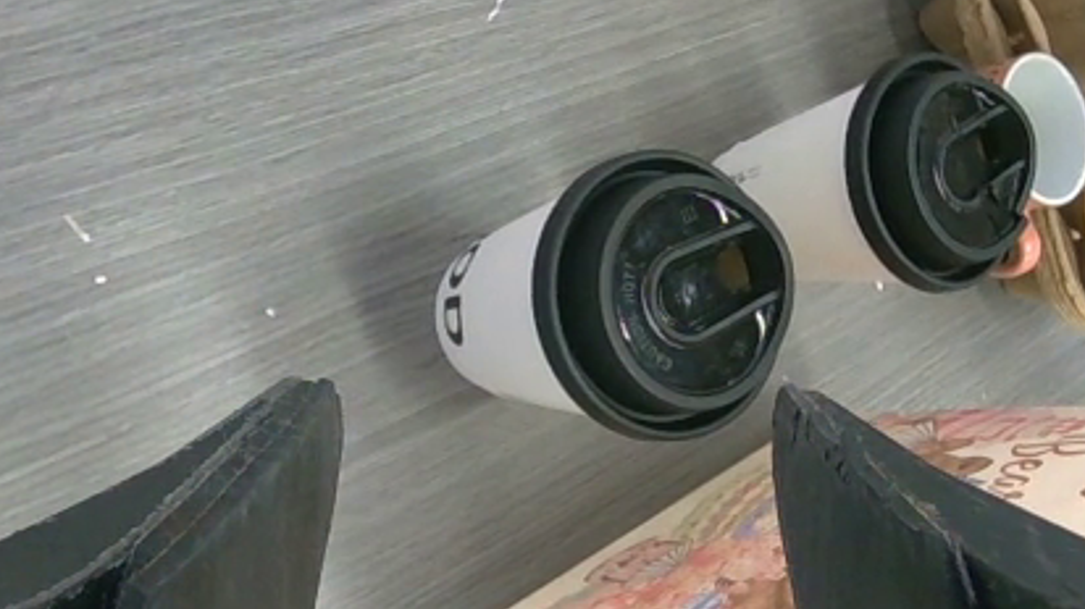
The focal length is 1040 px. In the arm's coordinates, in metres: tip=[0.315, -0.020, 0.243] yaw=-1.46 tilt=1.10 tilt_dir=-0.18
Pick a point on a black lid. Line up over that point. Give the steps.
Black lid: at (936, 140)
Spot straight below the gripper: (215, 418)
Error right in the picture ≈ 0.219 m
Error up in the picture ≈ 0.098 m
Picture right, in the arm's axes = (cos(yaw), sin(yaw)) = (cos(-1.46), sin(-1.46)) = (0.111, -0.994)
Picture up, in the arm's axes = (-sin(yaw), cos(yaw)) = (0.994, 0.111)
Move = error right * picture right + error up * picture up = 0.219 * (0.111, -0.994) + 0.098 * (0.994, 0.111) = (0.122, -0.207) m
New position = tip + move = (0.315, -0.020) + (0.122, -0.207) = (0.437, -0.227) m
Length of the move = sqrt(0.122^2 + (-0.207)^2) = 0.240 m
Lined up before the move (within 0.02 m)? 0.240 >= 0.02, so no
